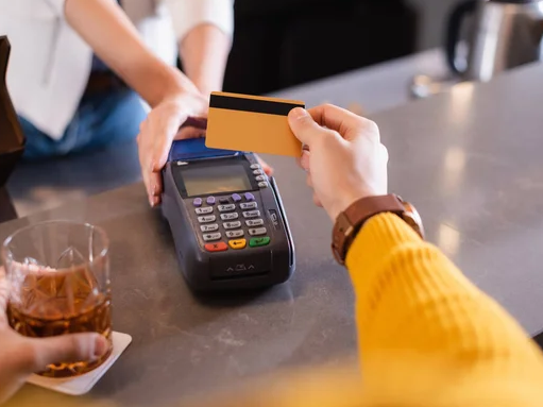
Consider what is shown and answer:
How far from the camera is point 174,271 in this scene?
30.6 inches

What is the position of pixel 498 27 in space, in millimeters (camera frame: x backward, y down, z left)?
(-1558, -376, -485)

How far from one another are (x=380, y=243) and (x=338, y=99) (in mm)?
1236

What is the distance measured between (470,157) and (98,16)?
61cm

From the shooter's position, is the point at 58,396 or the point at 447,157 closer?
the point at 58,396

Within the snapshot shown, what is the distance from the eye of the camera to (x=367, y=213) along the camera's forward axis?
644 millimetres

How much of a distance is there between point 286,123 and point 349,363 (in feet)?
0.85

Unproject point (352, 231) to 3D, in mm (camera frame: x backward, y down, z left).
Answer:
(-645, 24, -71)

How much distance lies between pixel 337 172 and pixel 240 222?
0.12m

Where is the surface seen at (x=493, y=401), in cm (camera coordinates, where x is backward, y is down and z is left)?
(-37, 10, -11)

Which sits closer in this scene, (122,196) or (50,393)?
(50,393)

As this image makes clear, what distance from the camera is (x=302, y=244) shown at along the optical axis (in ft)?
2.71

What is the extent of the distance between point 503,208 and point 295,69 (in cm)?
200

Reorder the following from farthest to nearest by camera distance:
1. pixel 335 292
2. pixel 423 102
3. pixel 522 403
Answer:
pixel 423 102 → pixel 335 292 → pixel 522 403

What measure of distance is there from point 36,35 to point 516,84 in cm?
85

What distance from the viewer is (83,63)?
1.29 meters

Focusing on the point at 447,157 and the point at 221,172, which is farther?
the point at 447,157

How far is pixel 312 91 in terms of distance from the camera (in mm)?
1860

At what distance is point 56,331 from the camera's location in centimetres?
61

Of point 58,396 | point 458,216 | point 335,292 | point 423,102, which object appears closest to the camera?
point 58,396

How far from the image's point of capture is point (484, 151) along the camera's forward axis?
103 centimetres

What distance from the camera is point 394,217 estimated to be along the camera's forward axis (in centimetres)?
64

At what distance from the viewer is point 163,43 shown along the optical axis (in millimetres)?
1453
